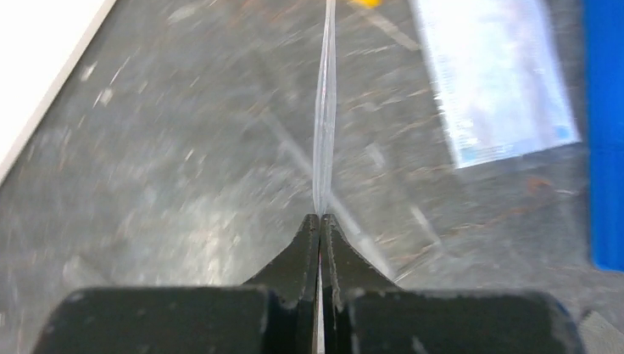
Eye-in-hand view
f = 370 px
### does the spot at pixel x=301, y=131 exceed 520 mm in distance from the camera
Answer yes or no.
no

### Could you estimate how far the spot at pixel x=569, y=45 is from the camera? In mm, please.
It's about 269 mm away.

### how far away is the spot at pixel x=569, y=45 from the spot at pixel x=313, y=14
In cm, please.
approx 19.5 cm

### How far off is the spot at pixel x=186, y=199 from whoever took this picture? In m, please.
The spot at pixel x=186, y=199 sits about 0.279 m away.

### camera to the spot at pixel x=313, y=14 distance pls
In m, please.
It's roughly 0.282 m from the lens.

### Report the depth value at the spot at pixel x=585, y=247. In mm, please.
261 mm, roughly.

